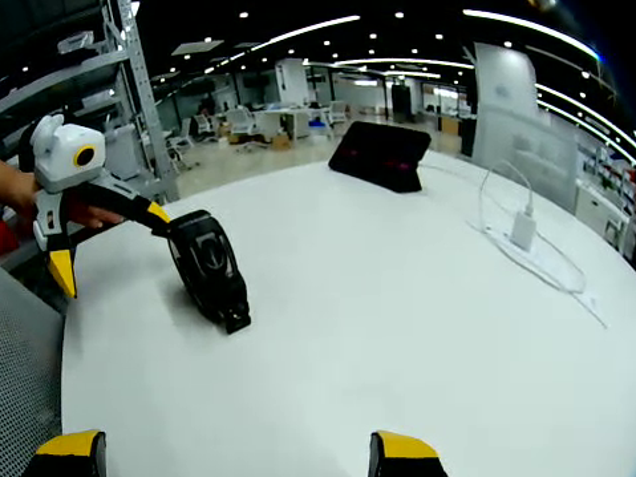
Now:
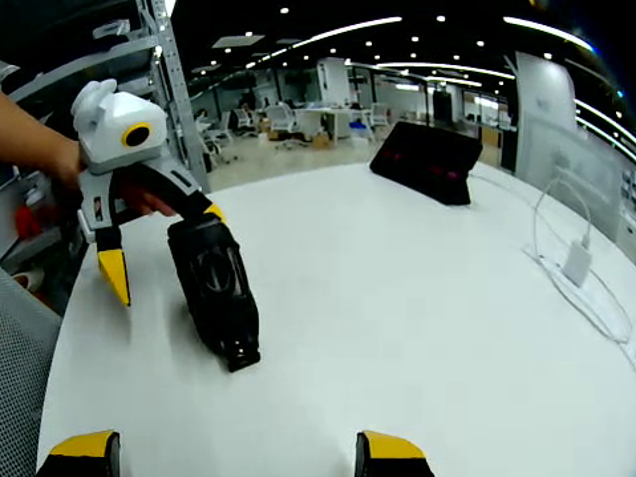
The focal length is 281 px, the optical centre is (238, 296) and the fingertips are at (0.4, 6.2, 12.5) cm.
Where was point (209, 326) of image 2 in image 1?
[206, 299]
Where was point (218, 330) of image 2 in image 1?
[214, 302]
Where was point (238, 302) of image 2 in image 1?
[230, 278]
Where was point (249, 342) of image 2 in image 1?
[241, 309]
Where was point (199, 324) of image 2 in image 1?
[198, 299]
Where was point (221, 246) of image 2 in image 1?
[215, 233]
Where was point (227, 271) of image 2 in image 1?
[221, 253]
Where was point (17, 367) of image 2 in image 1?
[30, 359]
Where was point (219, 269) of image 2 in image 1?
[216, 250]
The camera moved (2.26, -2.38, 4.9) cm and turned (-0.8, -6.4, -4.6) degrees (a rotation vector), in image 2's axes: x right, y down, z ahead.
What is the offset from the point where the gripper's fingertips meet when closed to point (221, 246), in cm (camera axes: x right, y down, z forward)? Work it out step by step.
In image 1: (215, 233)
Lens distortion: small
With the camera's turn undone = (215, 233) rotated by (0.8, 6.4, 4.6) degrees = (252, 229)
Disparity in x = 252 − 221 = 31 px
Pixels from centre = 252 − 238 = 14 px
Depth = (focal length × move right − pixels from centre × move ahead) / disparity = (281 × 2.26 − 14 × 4.9) / 31 = (635.06 − 68.6) / 31 = 566.46 / 31 = 18.3 cm
Right of the camera = (x − centre x) × depth / focal length = (221 − 238) × 18.3 / 281 = -1.1 cm
Down from the camera = (y − centre y) × depth / focal length = (246 − 296) × 18.3 / 281 = -3.3 cm
From the fingertips = (right, down, depth) − fingertips = (-1.1, -3.3, 18.3) − (0.4, 6.2, 12.5) = (-1.5, -9.5, 5.8) cm
Between the fingers? no
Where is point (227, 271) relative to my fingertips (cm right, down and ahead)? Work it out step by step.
In image 1: (221, 253)
Lens distortion: small
With the camera's turn undone = (221, 253) rotated by (0.8, 6.4, 4.6) degrees = (256, 249)
Disparity in x = 256 − 227 = 29 px
Pixels from centre = 256 − 238 = 18 px
Depth = (focal length × move right − pixels from centre × move ahead) / disparity = (281 × 2.26 − 18 × 4.9) / 29 = (635.06 − 88.2) / 29 = 546.86 / 29 = 18.9 cm
Right of the camera = (x − centre x) × depth / focal length = (227 − 238) × 18.9 / 281 = -0.7 cm
Down from the camera = (y − centre y) × depth / focal length = (271 − 296) × 18.9 / 281 = -1.7 cm
From the fingertips = (right, down, depth) − fingertips = (-0.7, -1.7, 18.9) − (0.4, 6.2, 12.5) = (-1.1, -7.9, 6.4) cm
Between the fingers? no
